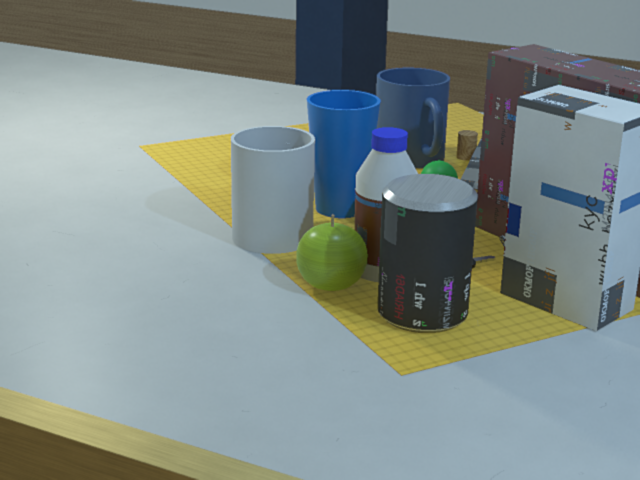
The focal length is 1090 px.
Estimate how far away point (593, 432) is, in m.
0.740
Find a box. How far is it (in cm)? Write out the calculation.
Position in the image: (574, 206)
Opposite edges: (566, 319), (587, 92)
Size in the image = √((587 − 566)² + (319 − 92)²) = 228 px
True size ≈ 18.3 cm
Distance = focal length × true size / size in the image = 1090 × 18.3 / 228 = 87.5 cm
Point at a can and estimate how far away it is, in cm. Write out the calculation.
Position in the image: (426, 252)
Opposite edges: (422, 332), (431, 174)
Size in the image = √((431 − 422)² + (332 − 174)²) = 158 px
True size ≈ 12.6 cm
Distance = focal length × true size / size in the image = 1090 × 12.6 / 158 = 86.9 cm
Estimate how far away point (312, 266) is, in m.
0.906
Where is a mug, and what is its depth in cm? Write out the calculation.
Position in the image: (272, 188)
Opposite edges: (273, 126), (273, 253)
Size in the image = 253 − 126 = 127 px
True size ≈ 12.4 cm
Distance = focal length × true size / size in the image = 1090 × 12.4 / 127 = 106.4 cm
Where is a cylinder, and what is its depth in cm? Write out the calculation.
Position in the image: (466, 144)
Opposite edges: (464, 160), (468, 130)
Size in the image = √((468 − 464)² + (160 − 130)²) = 30 px
True size ≈ 3.4 cm
Distance = focal length × true size / size in the image = 1090 × 3.4 / 30 = 123.5 cm
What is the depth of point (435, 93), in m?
1.199
